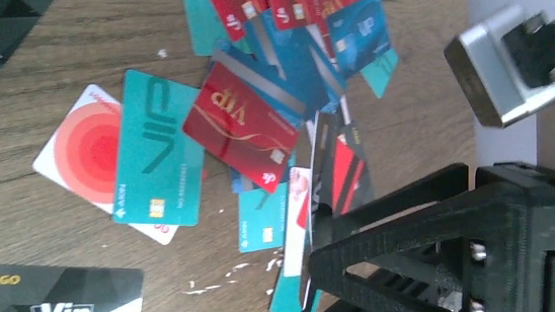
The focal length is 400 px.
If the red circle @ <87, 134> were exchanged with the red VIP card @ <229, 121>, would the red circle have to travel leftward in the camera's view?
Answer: No.
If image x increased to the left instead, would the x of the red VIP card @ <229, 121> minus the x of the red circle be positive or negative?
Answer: Negative.
